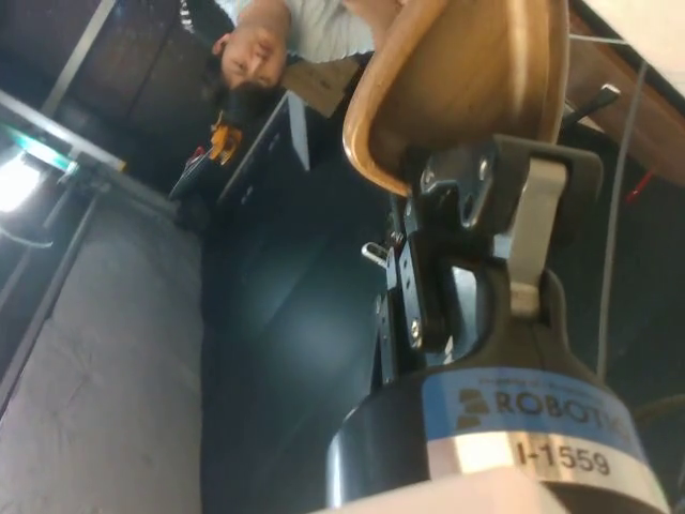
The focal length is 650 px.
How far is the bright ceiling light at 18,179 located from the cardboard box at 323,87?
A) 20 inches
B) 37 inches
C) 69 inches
C

